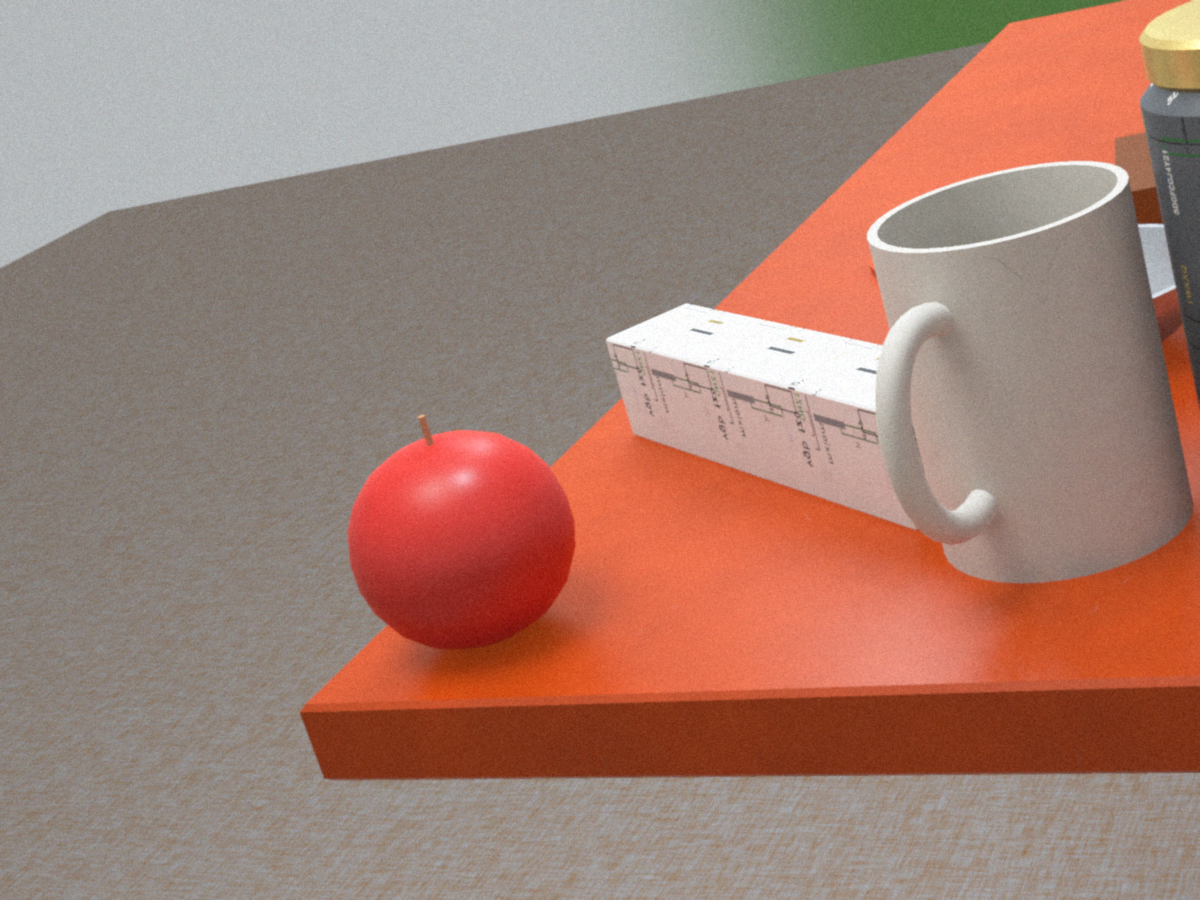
Looking through the camera, the box at [760, 402] is about 73.2 cm away.
The distance from the mug at [1027, 375] to pixel [949, 423] is 3.1 cm.
Of the two, pixel [949, 423] and pixel [968, 173], the one nearest the camera is pixel [949, 423].
The mug at [1027, 375] has a depth from the camera of 58.8 cm.
The range from the camera to pixel [1168, 106] is 56.9 cm.
The box at [760, 402] and pixel [968, 173] are 40.1 cm apart.
The distance separating pixel [987, 404] and pixel [705, 834] is roughly 148.2 cm.
